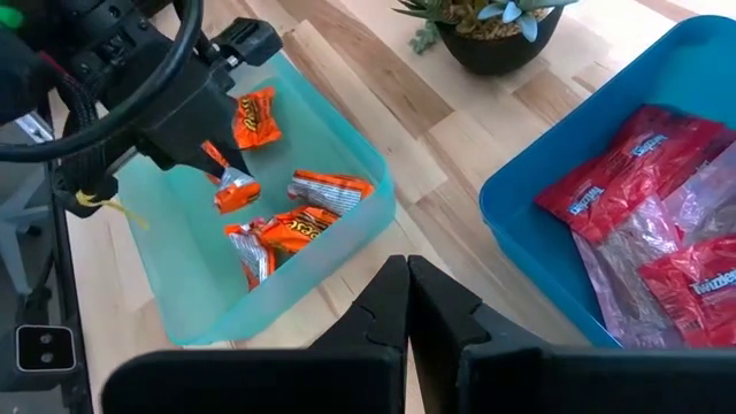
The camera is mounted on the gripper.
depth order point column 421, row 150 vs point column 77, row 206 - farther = point column 421, row 150
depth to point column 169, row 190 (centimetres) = 39
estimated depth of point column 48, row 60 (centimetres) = 19
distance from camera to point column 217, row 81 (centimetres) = 21
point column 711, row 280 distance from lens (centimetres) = 21
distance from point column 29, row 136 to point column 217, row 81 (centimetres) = 47
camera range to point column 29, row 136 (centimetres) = 50
